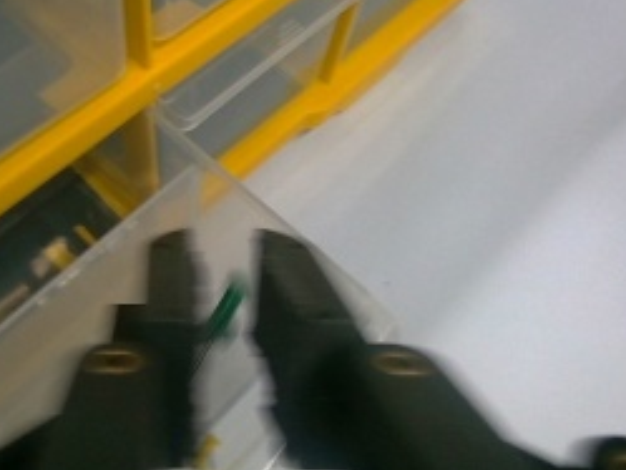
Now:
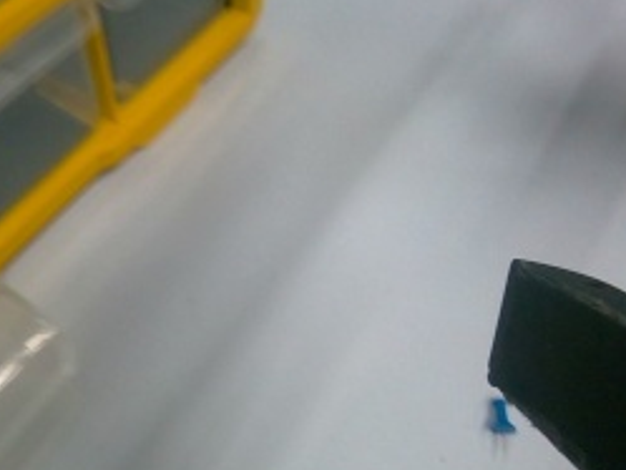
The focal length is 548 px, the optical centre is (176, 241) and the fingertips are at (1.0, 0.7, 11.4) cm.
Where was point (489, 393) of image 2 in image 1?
out of view
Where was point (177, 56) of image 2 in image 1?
[391, 21]
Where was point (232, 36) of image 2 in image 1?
[446, 6]
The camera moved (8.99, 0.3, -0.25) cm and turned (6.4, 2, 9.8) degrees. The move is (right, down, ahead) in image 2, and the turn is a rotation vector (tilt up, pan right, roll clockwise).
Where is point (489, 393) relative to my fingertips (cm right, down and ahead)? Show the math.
In image 1: out of view, so can't triangulate
Depth by eye ≈ 23.4 cm
Right of the camera = (x - centre x) · depth / focal length = (489 - 176) · 23.4 / 548 = 13.4 cm
Down from the camera = (y - centre y) · depth / focal length = (393 - 241) · 23.4 / 548 = 6.5 cm
From the fingertips = (right, down, depth) - fingertips = (13.4, 6.5, 23.4) - (1.0, 0.7, 11.4) = (12.4, 5.8, 12.0) cm
Between the fingers? no
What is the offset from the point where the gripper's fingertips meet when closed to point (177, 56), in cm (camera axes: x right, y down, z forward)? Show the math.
In image 1: (391, 21)
Lens distortion: small
With the camera's turn undone = (391, 21) rotated by (-6.4, -2, -9.8) degrees = (328, 62)
Shift in x = 328 - 177 = 151 px
Pixels from centre = 328 - 176 = 152 px
Depth = (focal length · move right - pixels from centre · move ahead) / shift = (548 · 8.99 - 152 · (-0.25)) / 151 = (4926.52 - (-38)) / 151 = 4964.52 / 151 = 32.9 cm
Right of the camera = (x - centre x) · depth / focal length = (177 - 176) · 32.9 / 548 = 0.1 cm
Down from the camera = (y - centre y) · depth / focal length = (56 - 241) · 32.9 / 548 = -11.1 cm
From the fingertips = (right, down, depth) - fingertips = (0.1, -11.1, 32.9) - (1.0, 0.7, 11.4) = (-0.9, -11.8, 21.5) cm
Between the fingers? no
